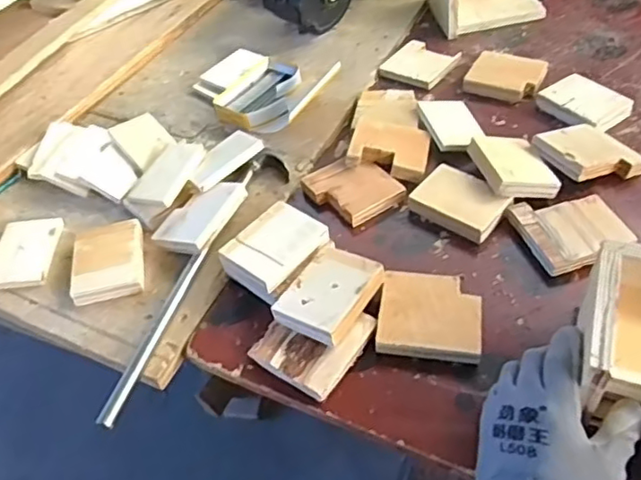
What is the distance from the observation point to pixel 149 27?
95.9 centimetres

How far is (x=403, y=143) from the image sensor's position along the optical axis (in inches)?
27.92

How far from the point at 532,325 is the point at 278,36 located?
607 mm

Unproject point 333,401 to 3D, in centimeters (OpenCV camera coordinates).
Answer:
(1.1, 13.6, 52.7)

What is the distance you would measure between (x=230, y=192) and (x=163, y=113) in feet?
0.81

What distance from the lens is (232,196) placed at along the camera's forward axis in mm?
653

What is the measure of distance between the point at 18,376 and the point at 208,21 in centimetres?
85.3

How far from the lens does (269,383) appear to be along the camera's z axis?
549 mm

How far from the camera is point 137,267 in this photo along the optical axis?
0.64 metres

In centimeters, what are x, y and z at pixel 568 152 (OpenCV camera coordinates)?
(26.6, -9.5, 65.2)

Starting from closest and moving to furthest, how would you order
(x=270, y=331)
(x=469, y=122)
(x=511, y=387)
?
(x=511, y=387)
(x=270, y=331)
(x=469, y=122)

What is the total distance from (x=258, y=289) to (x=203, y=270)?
7.1cm

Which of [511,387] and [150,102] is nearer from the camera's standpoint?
[511,387]

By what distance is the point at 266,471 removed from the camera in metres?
1.15

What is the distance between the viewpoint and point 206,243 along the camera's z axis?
635 millimetres

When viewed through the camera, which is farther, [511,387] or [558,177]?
[558,177]

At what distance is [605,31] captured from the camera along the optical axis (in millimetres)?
848

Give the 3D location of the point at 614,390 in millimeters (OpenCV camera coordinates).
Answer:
(223, 113, 476)

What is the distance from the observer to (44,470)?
46.62 inches

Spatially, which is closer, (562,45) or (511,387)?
(511,387)

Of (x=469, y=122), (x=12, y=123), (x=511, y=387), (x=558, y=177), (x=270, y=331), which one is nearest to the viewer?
(x=511, y=387)

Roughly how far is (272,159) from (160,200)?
0.14 meters

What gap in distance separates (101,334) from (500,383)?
14.66 inches
